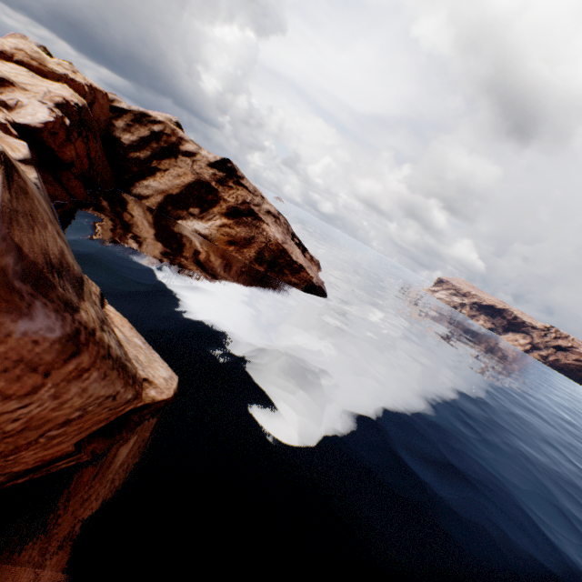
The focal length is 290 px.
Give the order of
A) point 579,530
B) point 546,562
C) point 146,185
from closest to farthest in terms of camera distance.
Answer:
1. point 546,562
2. point 579,530
3. point 146,185

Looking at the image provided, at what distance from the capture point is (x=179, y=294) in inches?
795

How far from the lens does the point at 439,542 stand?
486 inches

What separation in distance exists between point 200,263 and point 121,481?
68.9ft

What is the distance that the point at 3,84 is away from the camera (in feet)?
73.6

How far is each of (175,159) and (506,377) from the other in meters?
65.6

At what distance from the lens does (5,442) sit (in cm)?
445

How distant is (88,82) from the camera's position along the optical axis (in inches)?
1276

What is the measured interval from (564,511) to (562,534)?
3637mm

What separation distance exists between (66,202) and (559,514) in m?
43.2

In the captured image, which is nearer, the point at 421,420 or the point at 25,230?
the point at 25,230

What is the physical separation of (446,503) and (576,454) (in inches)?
1236

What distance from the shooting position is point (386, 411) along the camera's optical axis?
2006 cm

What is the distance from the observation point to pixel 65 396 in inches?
181

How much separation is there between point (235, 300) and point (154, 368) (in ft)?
46.7

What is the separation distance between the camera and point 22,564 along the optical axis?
625cm

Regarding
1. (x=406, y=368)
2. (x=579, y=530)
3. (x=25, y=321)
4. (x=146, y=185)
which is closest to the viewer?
(x=25, y=321)

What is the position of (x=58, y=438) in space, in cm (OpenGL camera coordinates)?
(-415, -264, -520)

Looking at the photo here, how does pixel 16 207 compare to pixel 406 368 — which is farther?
pixel 406 368

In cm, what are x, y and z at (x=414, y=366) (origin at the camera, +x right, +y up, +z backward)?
(1360, -828, -3212)

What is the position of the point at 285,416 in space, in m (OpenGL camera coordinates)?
(-0.29, -6.27, -14.49)

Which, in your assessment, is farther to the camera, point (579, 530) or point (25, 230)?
point (579, 530)

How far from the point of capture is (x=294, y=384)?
1742 centimetres
